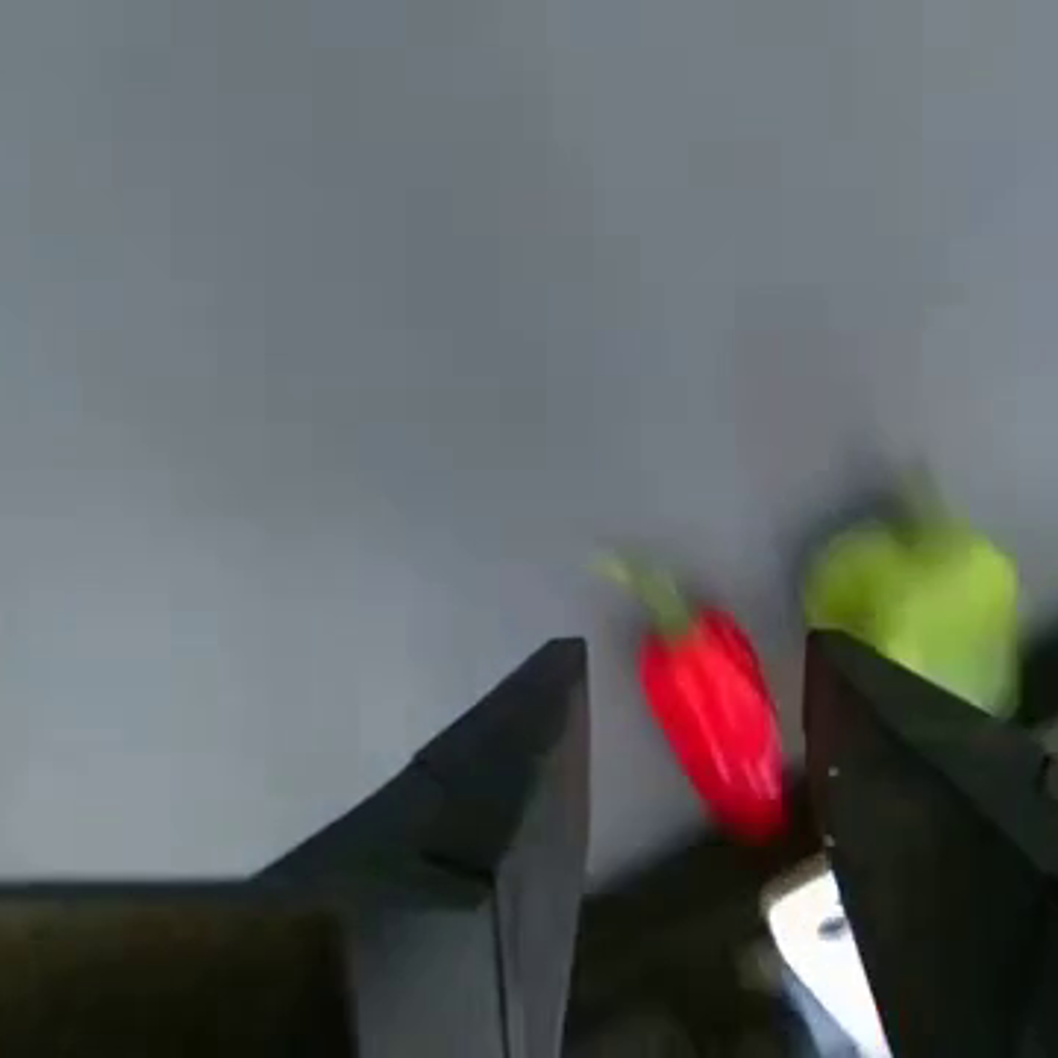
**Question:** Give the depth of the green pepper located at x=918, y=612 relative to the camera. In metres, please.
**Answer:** The depth is 0.133 m.

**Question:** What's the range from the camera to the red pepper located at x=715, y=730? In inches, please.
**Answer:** I'd estimate 5.9 in.

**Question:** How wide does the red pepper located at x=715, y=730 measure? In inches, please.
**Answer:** Approximately 0.7 in.

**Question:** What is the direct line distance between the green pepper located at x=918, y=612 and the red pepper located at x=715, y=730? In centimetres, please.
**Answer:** Somewhere around 3.6 cm.

